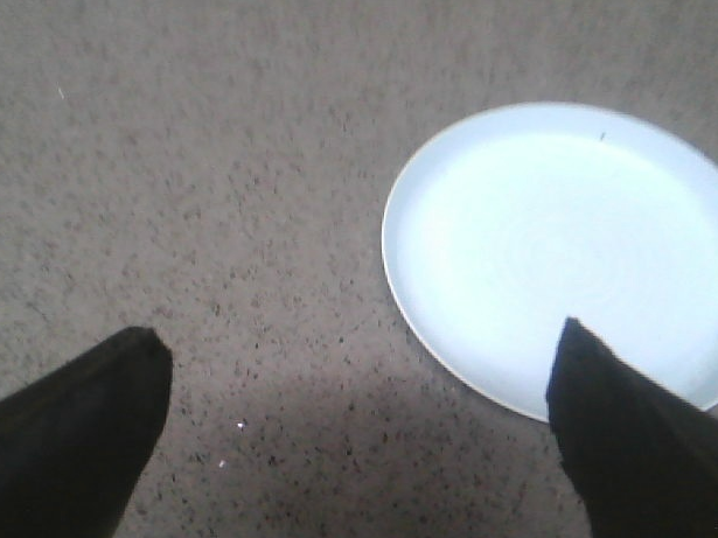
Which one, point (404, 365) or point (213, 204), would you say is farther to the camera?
point (213, 204)

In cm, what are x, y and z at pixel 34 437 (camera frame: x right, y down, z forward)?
(-4.0, 2.0, 7.2)

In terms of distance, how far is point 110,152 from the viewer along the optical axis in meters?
0.35

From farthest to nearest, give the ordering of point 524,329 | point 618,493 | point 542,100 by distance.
1. point 542,100
2. point 524,329
3. point 618,493

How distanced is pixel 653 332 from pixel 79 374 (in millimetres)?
260

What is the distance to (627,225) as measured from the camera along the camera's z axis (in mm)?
302

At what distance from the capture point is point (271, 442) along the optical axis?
25.8 cm

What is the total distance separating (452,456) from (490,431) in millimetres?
21

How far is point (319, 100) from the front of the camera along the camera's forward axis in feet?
1.18

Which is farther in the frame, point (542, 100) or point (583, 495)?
point (542, 100)

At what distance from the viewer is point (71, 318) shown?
0.29 m

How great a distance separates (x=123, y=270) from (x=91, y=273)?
0.02 metres

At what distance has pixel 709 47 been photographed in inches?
14.41

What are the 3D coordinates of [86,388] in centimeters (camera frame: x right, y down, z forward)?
(-3.8, 1.6, 8.1)

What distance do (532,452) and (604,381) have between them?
0.575ft

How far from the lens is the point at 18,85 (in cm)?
38.1

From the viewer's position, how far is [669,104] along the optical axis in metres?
0.34

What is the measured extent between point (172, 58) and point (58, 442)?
0.36m

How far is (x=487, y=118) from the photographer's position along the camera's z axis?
12.63 inches

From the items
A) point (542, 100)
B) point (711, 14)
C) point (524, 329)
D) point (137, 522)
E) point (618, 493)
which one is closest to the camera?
point (618, 493)

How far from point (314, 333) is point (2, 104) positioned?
0.27 m

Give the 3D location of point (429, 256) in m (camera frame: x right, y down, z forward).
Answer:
(0.037, -0.007, 0.300)
